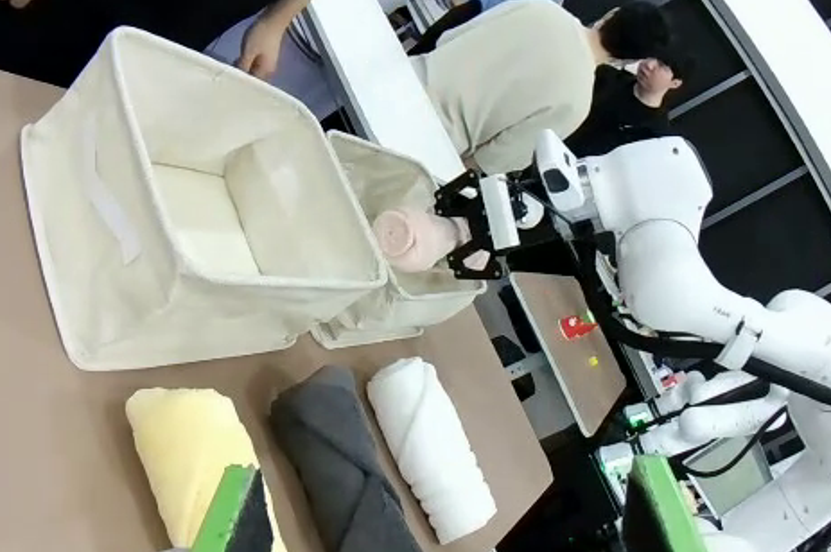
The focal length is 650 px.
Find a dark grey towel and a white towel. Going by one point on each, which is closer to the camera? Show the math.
Dark grey towel: pixel (345, 475), depth ≈ 52.4 cm
White towel: pixel (431, 445), depth ≈ 69.0 cm
Compare the depths: 52.4 < 69.0
Closer: dark grey towel
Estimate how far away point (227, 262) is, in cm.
61.8
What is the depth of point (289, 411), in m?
0.541
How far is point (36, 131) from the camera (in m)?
0.437
